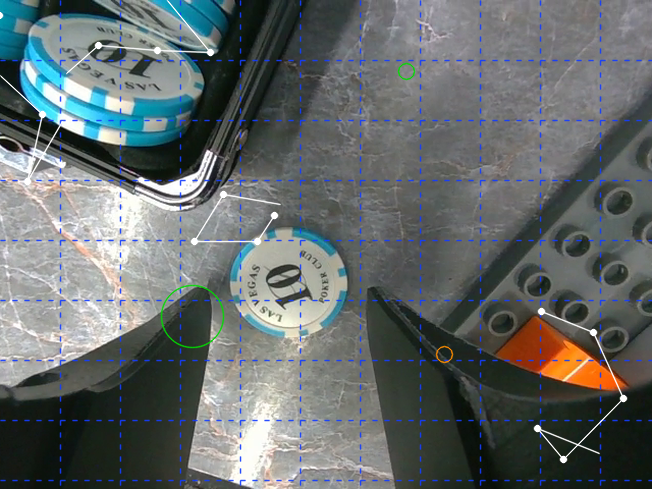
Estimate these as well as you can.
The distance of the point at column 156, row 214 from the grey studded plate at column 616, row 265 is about 14.7 cm.
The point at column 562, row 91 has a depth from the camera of 13.4 cm.
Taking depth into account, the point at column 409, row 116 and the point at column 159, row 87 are 7.3 cm apart.
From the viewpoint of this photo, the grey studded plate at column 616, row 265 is 14.1 cm away.
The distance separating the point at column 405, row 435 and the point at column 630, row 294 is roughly 9.3 cm.
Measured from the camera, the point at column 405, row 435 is 9.9 cm away.
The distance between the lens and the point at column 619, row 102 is 13.6 cm.
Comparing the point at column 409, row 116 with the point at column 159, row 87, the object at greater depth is the point at column 409, row 116.
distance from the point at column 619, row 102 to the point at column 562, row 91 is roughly 1.7 cm
